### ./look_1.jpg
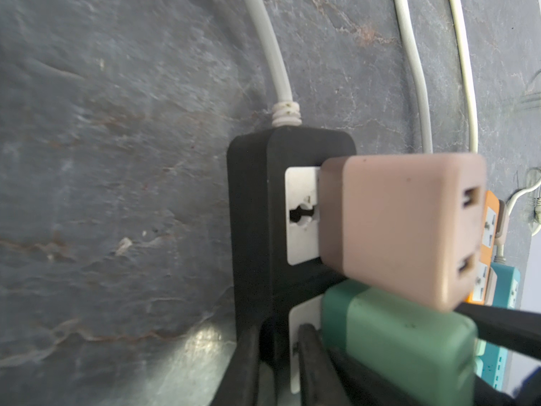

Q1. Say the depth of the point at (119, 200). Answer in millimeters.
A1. approximately 84 millimetres

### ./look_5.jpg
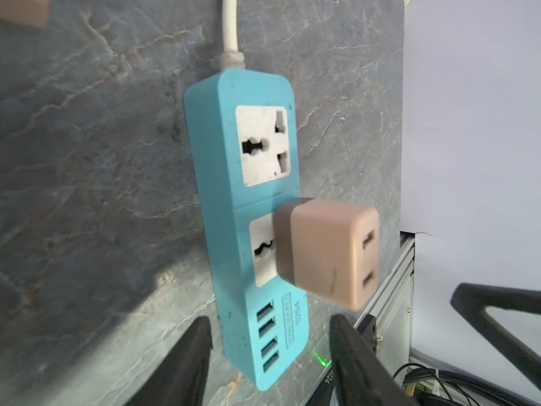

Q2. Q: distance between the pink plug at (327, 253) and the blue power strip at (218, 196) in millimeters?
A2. approximately 55 millimetres

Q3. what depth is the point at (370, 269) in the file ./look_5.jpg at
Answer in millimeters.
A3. approximately 103 millimetres

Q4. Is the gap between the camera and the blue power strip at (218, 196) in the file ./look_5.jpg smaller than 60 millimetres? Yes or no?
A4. no

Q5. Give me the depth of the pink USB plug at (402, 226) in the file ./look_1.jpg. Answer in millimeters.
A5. approximately 67 millimetres

